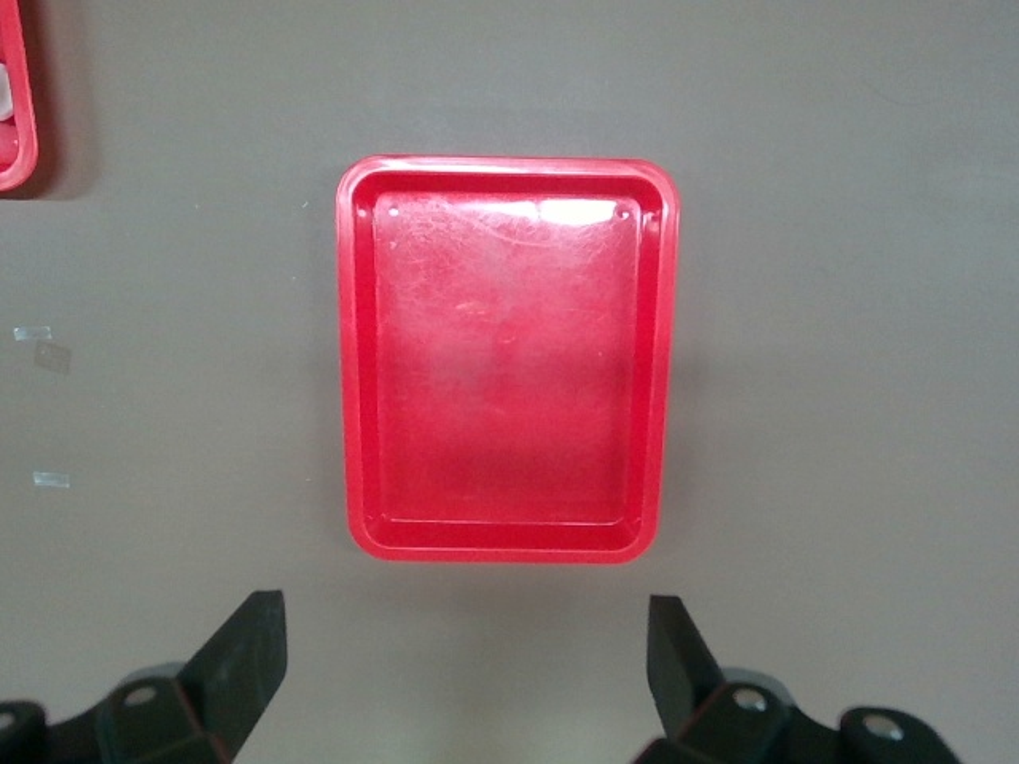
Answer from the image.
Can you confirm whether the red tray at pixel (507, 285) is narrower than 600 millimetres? Yep
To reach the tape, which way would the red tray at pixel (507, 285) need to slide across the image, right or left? Left
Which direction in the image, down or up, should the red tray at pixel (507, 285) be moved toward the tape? Down
